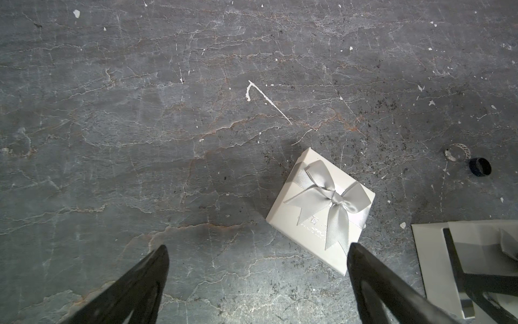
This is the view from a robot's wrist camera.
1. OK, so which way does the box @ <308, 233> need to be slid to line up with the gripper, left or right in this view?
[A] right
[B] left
B
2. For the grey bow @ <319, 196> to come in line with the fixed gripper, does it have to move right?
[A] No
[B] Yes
A
